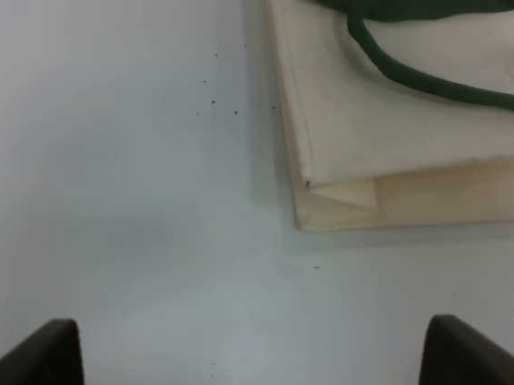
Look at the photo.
[INFO] sideways move to the strap (centimetres; positive means right): 12
[INFO] remaining gripper advance to the strap (centimetres): 35
